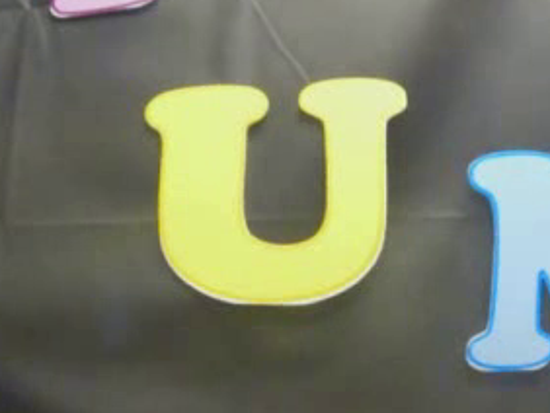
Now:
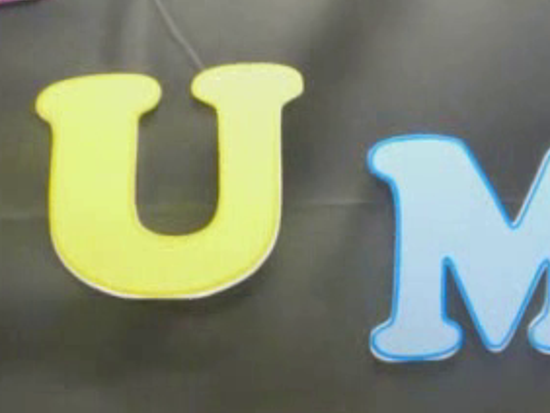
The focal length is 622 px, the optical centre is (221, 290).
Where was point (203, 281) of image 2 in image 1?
[310, 289]
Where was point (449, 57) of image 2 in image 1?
[544, 74]
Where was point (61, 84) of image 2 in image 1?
[170, 94]
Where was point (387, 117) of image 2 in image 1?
[486, 133]
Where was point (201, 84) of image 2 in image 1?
[308, 97]
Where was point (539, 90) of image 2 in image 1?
out of view
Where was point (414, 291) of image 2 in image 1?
[510, 302]
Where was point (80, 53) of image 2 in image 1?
[187, 63]
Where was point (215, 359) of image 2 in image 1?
[318, 365]
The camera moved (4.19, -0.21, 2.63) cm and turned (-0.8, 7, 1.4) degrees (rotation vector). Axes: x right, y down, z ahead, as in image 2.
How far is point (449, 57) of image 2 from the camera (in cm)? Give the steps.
Match in image 1: (544, 74)
Lens distortion: too large to triangulate
Depth ≈ 80.2 cm
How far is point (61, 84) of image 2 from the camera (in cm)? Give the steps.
Match in image 1: (170, 94)
Lens distortion: too large to triangulate
Depth ≈ 85.3 cm
